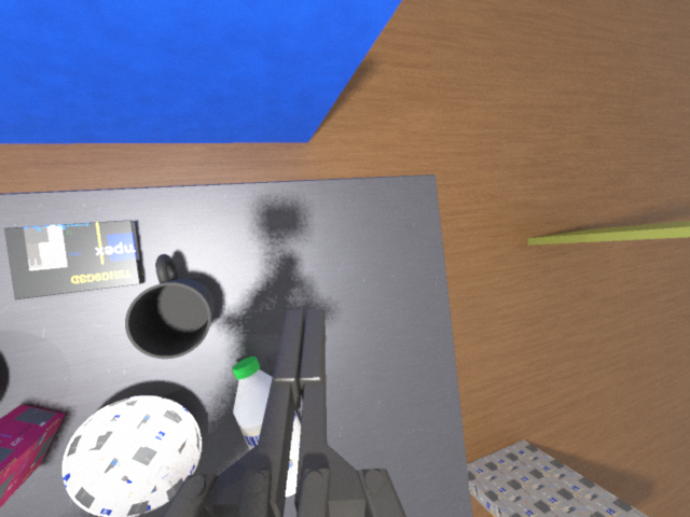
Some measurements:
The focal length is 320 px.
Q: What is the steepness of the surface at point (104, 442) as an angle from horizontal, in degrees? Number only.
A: 44
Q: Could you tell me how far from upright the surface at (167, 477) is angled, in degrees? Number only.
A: 39
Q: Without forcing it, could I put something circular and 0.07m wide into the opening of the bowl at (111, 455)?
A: yes
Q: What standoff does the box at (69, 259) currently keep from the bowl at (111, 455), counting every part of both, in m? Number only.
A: 0.12
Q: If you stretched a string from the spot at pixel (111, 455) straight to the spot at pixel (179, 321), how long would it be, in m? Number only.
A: 0.16
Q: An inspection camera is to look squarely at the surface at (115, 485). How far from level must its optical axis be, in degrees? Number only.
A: 41
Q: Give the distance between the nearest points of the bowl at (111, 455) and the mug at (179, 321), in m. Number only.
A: 0.06
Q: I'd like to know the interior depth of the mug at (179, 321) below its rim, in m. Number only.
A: 0.09
